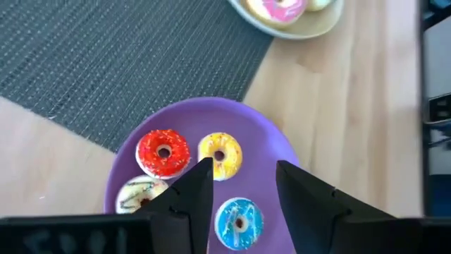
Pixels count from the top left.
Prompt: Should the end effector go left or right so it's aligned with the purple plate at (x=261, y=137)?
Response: Right.

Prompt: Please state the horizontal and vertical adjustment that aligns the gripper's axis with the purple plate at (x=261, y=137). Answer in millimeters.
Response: Right by 29 mm / down by 47 mm.

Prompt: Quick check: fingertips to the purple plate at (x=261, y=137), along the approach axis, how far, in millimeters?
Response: 154 mm.

